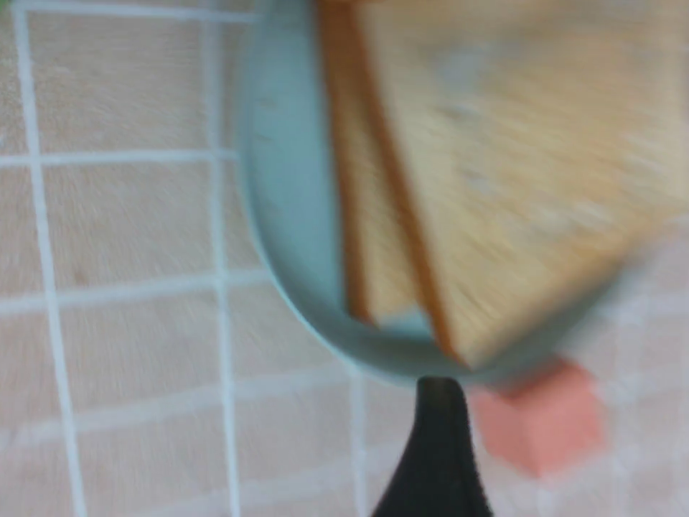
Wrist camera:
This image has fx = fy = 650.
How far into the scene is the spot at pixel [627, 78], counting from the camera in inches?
approximately 9.2 inches
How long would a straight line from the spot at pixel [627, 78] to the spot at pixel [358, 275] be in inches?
approximately 4.8 inches
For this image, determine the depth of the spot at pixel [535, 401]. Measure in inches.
approximately 9.9 inches
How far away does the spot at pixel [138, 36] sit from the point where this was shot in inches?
approximately 7.7 inches
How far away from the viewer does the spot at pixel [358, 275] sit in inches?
approximately 8.9 inches
